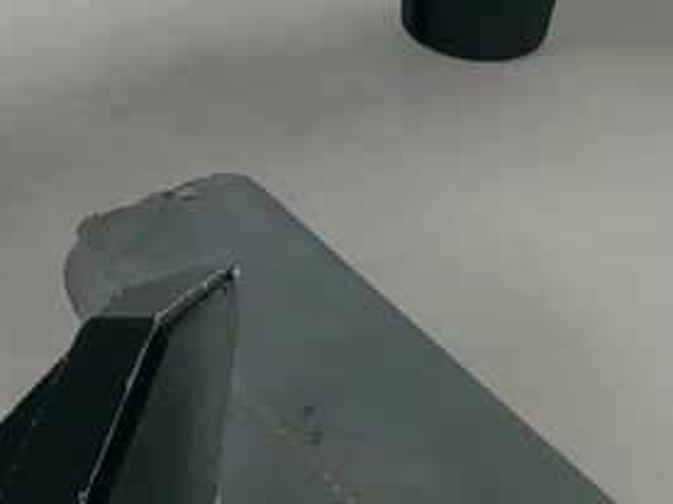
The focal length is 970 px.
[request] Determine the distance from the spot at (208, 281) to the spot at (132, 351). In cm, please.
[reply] about 1.8cm
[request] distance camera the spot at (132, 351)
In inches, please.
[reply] about 2.9in
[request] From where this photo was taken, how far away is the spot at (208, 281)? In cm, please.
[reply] about 9.0cm
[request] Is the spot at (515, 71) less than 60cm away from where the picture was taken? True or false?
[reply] true
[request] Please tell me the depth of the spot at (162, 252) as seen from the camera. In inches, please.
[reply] about 6.9in
